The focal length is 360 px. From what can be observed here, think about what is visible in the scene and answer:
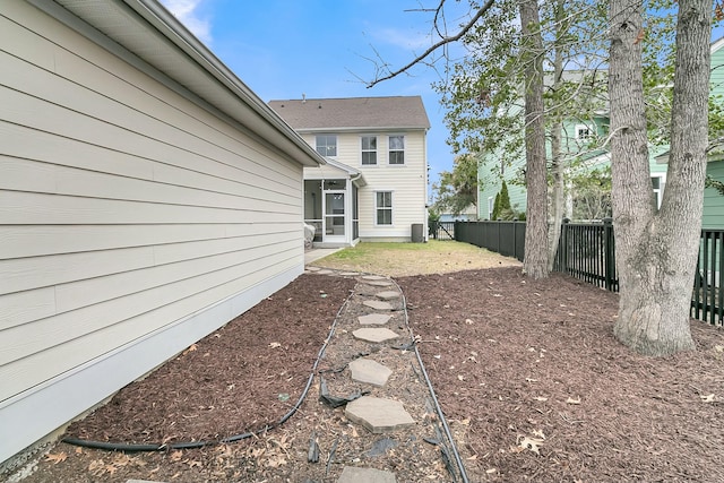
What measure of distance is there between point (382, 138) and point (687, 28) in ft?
44.3

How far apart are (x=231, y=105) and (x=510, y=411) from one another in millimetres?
3750

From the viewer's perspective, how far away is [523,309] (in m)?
4.52

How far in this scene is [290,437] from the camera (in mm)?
2002

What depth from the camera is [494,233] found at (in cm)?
1221

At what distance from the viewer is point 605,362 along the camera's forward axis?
2.85 meters

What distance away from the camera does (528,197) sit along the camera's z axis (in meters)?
6.51

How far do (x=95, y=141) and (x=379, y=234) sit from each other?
13966 millimetres

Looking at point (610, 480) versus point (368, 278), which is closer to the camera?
point (610, 480)

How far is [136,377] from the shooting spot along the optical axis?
103 inches

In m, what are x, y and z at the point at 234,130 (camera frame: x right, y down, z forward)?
(-1.54, -1.34, 4.35)

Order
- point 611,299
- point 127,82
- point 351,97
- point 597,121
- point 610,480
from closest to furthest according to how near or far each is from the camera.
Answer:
point 610,480
point 127,82
point 611,299
point 597,121
point 351,97

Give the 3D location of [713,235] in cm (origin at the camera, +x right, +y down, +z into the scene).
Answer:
(378, -6, 386)

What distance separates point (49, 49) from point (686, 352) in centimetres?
482

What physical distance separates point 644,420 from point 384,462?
1546 mm

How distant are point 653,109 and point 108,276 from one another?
7.46 metres

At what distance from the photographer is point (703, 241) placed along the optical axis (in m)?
4.11

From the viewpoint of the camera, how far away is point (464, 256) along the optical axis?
1079 centimetres

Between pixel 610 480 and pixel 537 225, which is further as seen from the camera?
pixel 537 225

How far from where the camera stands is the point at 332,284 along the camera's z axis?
20.5ft

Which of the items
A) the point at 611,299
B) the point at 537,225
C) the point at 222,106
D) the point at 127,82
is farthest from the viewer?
the point at 537,225

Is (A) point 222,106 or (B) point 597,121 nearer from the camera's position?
(A) point 222,106

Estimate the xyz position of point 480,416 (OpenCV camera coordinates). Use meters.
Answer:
(0.72, 1.07, 2.19)
